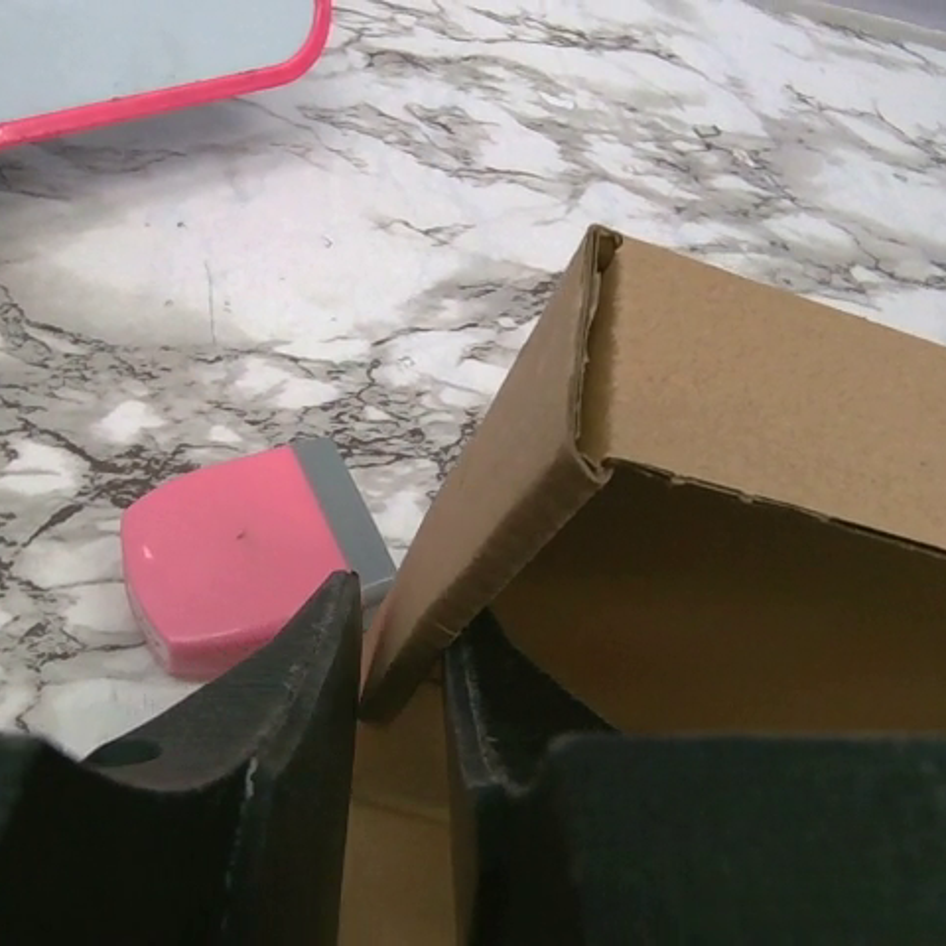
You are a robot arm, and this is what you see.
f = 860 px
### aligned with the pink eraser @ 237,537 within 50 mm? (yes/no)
Yes

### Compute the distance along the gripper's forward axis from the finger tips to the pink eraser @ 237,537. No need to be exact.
1 in

